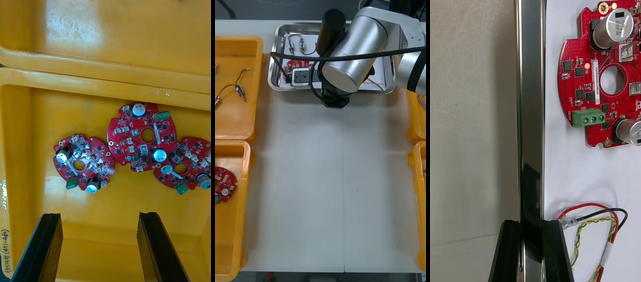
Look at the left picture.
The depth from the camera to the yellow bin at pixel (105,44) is 209 mm.
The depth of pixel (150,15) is 198 mm.
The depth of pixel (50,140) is 253 mm.
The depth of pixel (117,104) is 232 mm.
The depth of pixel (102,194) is 282 mm.
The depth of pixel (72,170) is 261 mm.
